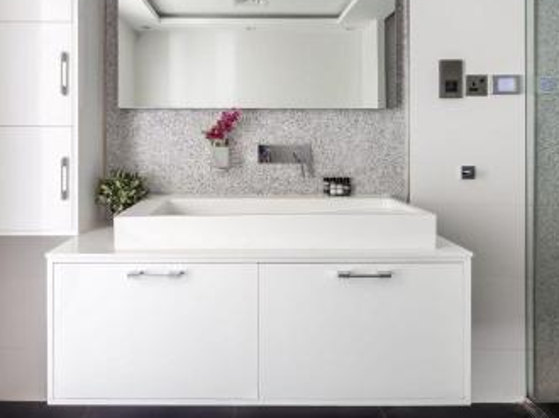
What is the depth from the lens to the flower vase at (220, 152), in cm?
226.2
